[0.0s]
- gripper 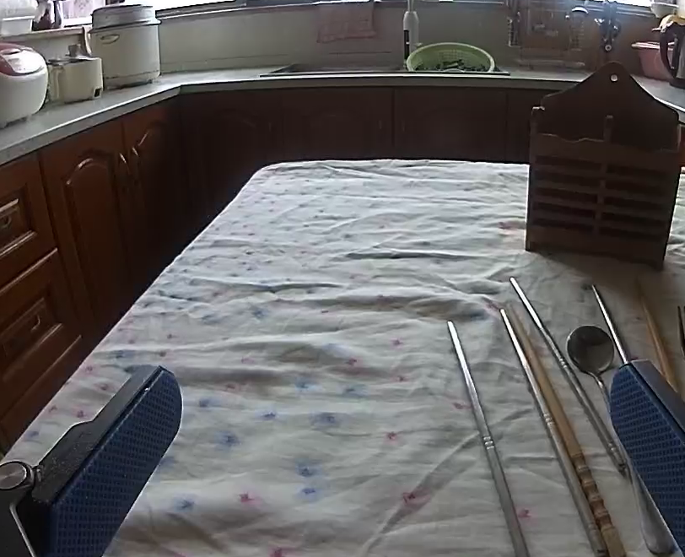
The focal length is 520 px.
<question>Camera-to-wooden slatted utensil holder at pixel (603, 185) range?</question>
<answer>about 17.0 inches</answer>
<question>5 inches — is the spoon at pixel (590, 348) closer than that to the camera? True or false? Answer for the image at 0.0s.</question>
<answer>false</answer>
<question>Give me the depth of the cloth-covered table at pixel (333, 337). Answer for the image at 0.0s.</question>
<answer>about 14.8 inches</answer>
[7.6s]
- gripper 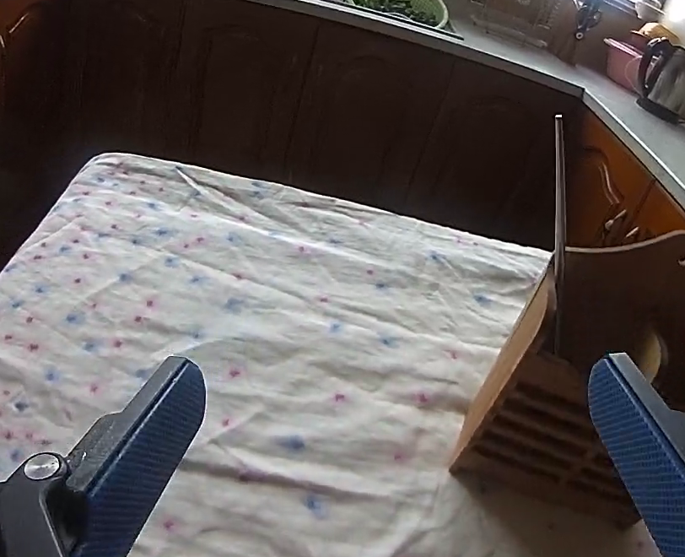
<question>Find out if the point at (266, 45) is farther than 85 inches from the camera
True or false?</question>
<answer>false</answer>
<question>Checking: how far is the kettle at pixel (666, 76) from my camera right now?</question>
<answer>about 47.8 inches</answer>
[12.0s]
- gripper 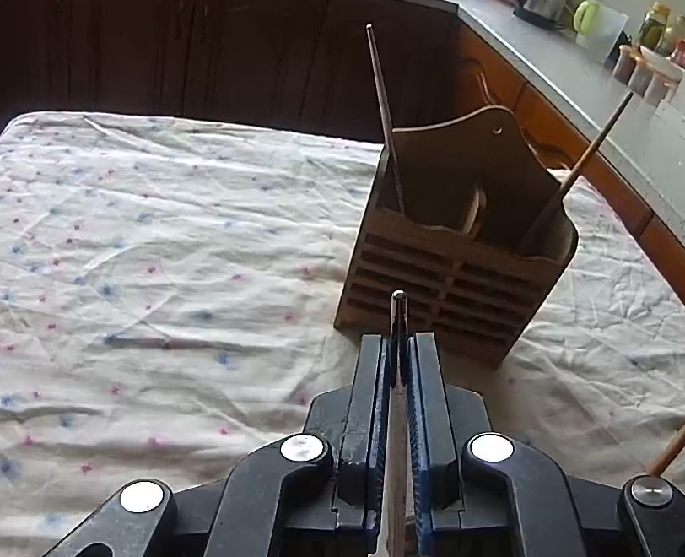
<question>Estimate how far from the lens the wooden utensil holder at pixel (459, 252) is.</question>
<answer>about 13.7 inches</answer>
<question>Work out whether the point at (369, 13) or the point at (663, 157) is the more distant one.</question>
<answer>the point at (369, 13)</answer>
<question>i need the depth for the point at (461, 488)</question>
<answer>about 3.1 inches</answer>
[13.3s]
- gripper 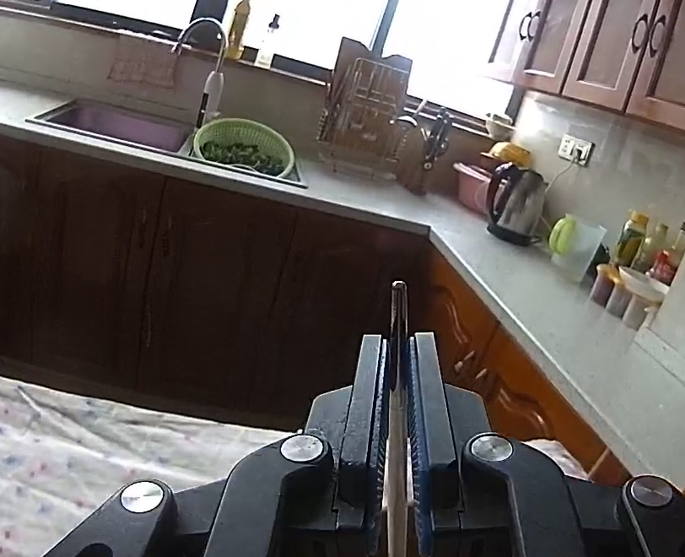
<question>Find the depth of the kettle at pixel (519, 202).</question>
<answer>about 59.4 inches</answer>
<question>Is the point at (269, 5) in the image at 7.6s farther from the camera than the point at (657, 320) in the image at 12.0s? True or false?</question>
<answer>true</answer>
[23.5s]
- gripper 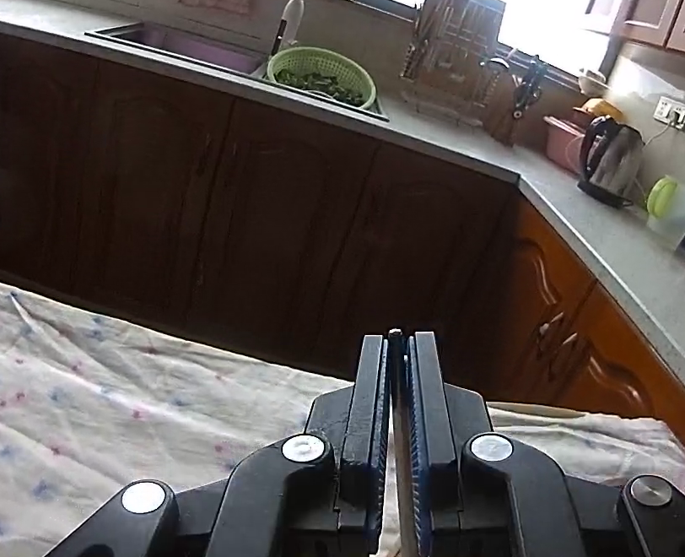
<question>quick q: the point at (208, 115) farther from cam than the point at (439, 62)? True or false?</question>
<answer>false</answer>
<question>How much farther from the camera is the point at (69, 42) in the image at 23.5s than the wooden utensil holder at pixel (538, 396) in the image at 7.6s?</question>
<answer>30.2 inches</answer>
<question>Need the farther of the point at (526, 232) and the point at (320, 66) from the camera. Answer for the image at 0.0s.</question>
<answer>the point at (320, 66)</answer>
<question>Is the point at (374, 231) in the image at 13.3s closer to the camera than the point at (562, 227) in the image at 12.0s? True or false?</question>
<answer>false</answer>
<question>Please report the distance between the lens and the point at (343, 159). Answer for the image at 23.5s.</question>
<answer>about 47.4 inches</answer>
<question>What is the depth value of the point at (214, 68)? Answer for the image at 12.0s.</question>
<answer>about 53.1 inches</answer>
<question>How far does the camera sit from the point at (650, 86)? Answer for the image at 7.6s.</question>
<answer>about 49.1 inches</answer>
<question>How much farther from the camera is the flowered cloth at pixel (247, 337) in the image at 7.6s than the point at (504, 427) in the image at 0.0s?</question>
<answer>3.4 inches</answer>
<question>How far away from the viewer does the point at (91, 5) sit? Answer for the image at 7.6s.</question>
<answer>about 45.3 inches</answer>
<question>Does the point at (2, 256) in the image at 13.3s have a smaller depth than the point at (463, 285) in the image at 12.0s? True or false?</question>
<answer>false</answer>
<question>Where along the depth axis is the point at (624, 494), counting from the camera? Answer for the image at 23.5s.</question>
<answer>about 2.6 inches</answer>
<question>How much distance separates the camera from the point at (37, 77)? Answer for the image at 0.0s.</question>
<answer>about 43.9 inches</answer>
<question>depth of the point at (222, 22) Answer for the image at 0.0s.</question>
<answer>about 80.1 inches</answer>
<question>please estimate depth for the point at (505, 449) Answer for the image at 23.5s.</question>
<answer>about 3.1 inches</answer>
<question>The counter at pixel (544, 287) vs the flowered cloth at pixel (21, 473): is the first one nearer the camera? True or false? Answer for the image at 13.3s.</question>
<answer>false</answer>
